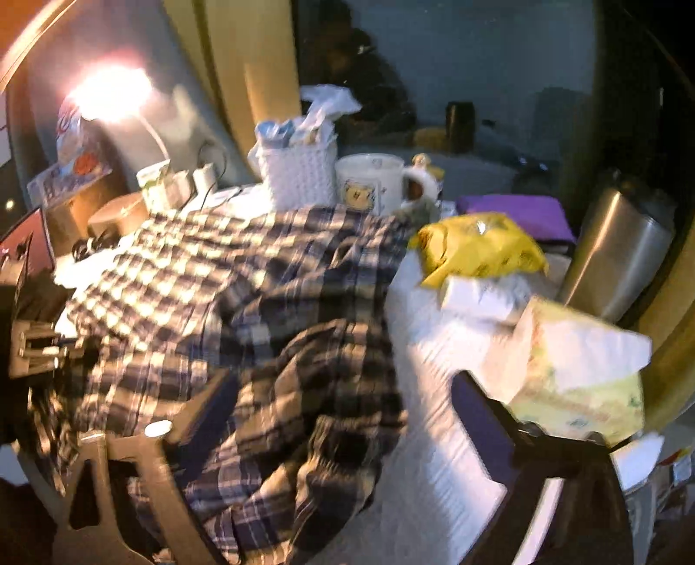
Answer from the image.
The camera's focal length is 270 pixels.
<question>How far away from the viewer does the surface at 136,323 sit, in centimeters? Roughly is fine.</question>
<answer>24cm.</answer>
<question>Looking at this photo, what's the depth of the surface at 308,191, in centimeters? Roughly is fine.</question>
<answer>About 34cm from the camera.</answer>
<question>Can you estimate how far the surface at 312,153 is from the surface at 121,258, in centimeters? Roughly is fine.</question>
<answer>That's roughly 36cm.</answer>
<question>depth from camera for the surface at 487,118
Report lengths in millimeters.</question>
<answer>That's 366mm.</answer>
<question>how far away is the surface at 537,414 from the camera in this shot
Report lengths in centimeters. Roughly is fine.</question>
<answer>13cm, roughly.</answer>
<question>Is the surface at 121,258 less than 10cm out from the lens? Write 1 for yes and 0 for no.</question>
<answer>0</answer>
